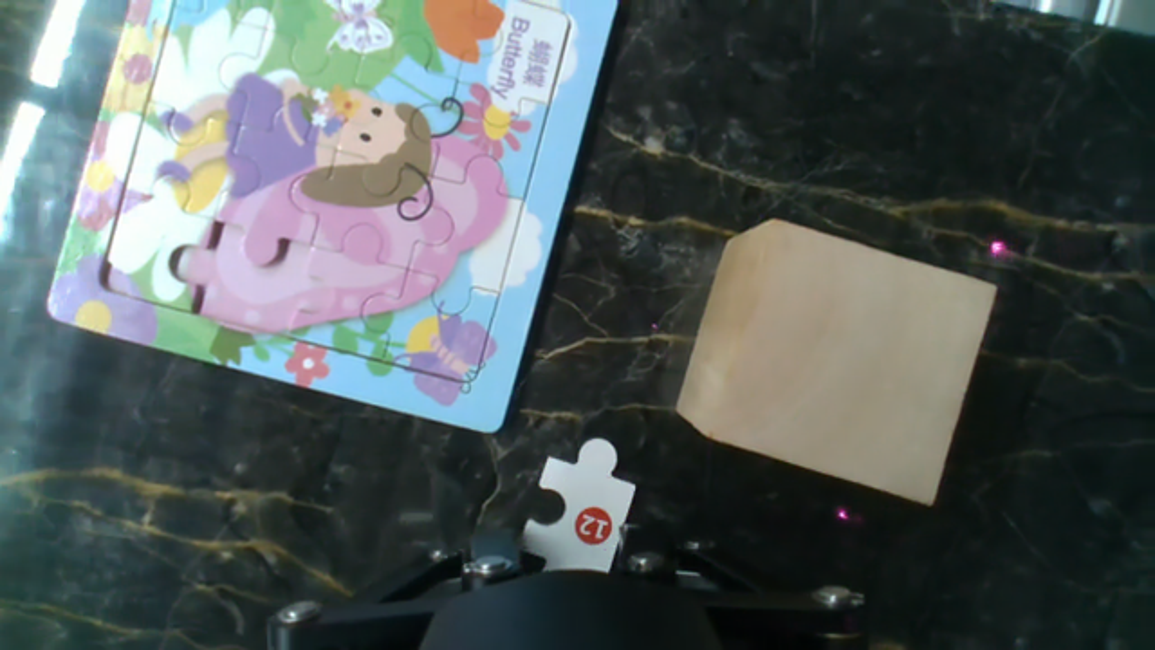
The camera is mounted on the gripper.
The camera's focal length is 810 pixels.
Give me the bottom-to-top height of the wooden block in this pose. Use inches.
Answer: 2.4
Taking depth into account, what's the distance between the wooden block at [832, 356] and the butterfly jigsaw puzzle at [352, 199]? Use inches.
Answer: 6.0
